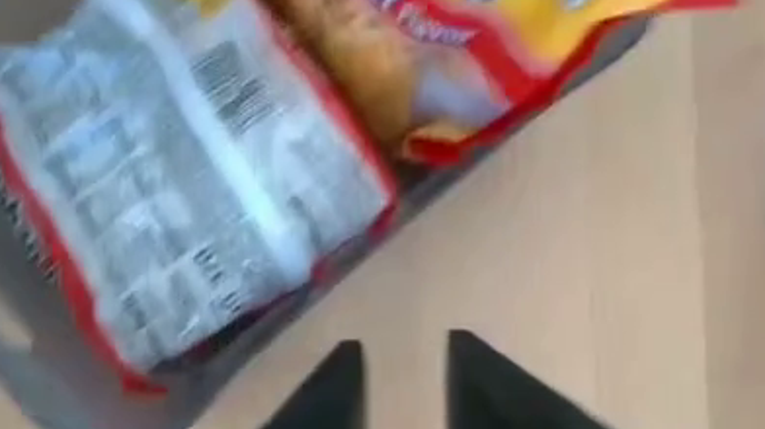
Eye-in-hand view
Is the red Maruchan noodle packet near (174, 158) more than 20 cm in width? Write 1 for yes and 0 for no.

0

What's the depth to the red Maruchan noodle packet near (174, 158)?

18.9 cm

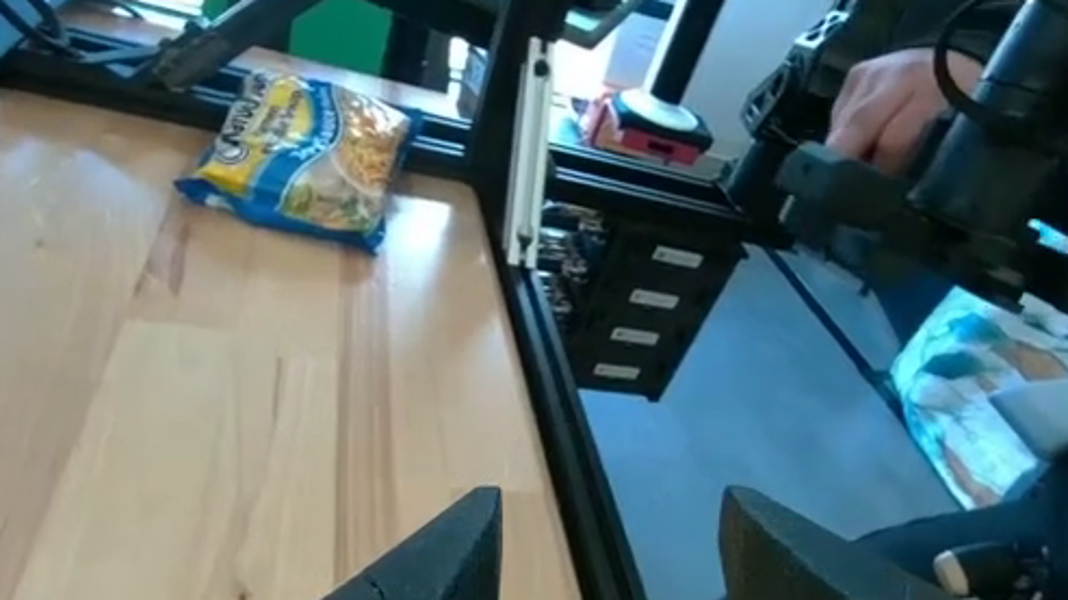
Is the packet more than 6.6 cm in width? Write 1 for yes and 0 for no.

1

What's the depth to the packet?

40.1 cm

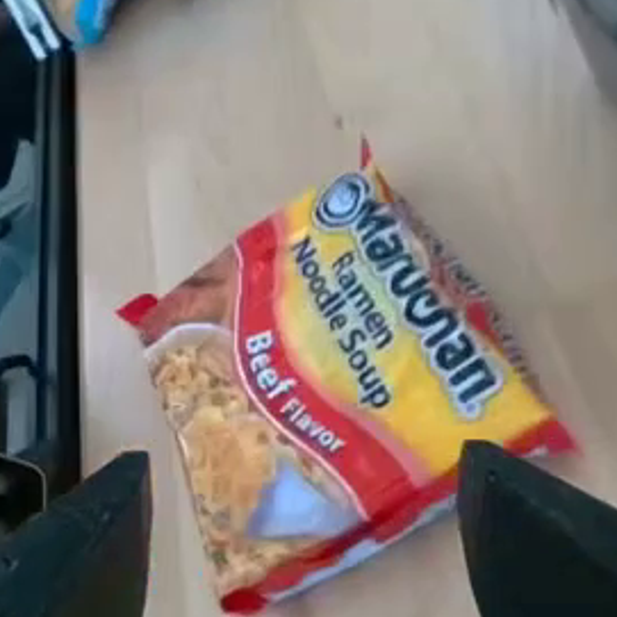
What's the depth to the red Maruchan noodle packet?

22.2 cm

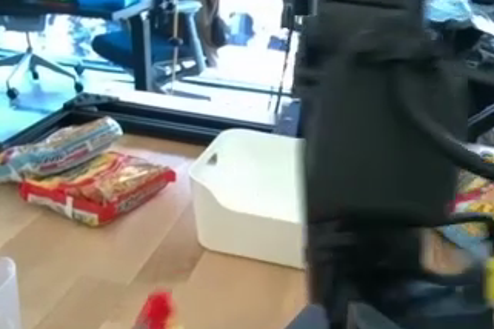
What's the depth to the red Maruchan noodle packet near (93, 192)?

52.5 cm

